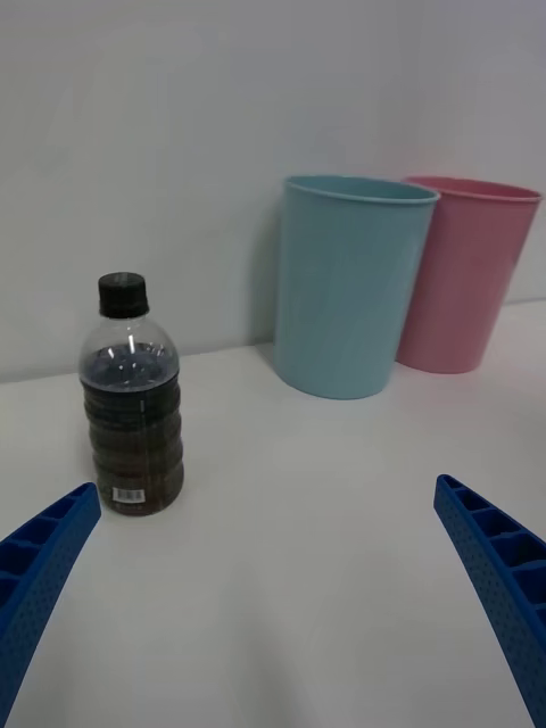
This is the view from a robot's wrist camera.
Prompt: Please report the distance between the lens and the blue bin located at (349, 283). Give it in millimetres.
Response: 443 mm

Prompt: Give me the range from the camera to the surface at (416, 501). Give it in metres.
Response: 0.37 m

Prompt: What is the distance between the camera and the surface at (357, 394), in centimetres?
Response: 51 cm

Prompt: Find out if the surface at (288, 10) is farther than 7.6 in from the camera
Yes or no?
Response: yes

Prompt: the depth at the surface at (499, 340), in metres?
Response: 0.69 m

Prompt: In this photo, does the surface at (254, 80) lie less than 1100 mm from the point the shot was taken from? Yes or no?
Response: yes

